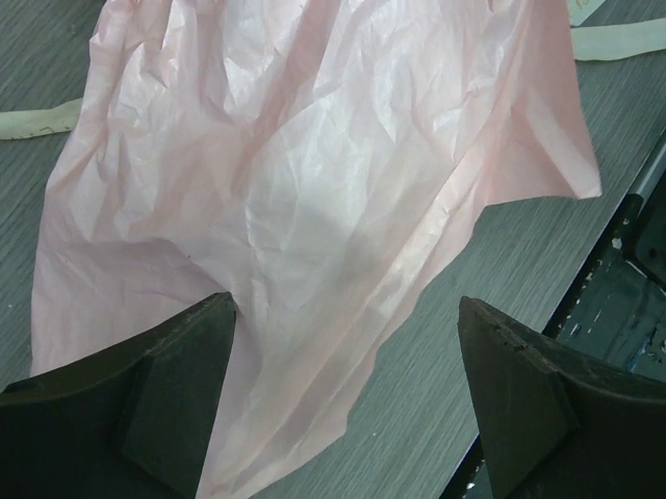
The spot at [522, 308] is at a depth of 27.7cm.
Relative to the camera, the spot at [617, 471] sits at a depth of 6.0cm.
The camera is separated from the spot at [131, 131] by 17.4cm.
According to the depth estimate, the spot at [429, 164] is 17.6cm from the camera.
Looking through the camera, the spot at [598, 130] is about 29.2cm away.
